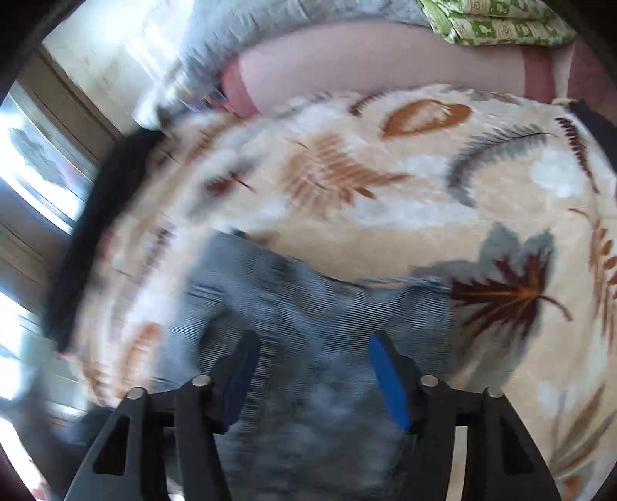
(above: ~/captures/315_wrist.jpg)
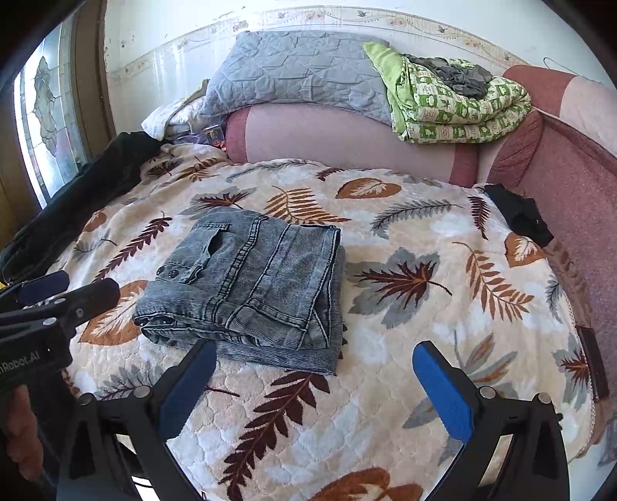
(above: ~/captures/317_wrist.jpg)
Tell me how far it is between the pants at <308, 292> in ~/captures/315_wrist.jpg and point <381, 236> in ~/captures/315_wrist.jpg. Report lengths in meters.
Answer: 0.09
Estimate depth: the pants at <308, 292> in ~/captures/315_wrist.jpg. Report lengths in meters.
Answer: 0.15
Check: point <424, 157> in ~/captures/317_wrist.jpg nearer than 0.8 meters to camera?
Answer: Yes.
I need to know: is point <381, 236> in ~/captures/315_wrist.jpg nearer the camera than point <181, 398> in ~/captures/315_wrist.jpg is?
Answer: No.
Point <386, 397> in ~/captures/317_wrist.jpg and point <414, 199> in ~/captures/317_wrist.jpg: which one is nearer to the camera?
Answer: point <386, 397> in ~/captures/317_wrist.jpg
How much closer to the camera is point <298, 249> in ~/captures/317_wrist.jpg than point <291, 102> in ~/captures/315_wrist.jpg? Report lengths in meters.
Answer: 0.13
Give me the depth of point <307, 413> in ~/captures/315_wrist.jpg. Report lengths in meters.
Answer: 0.13
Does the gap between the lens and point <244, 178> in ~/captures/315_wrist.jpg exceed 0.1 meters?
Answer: Yes.
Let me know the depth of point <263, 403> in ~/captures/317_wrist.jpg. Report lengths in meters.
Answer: 0.20
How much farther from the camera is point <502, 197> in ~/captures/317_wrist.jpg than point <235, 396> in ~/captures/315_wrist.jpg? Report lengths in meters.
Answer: 0.38
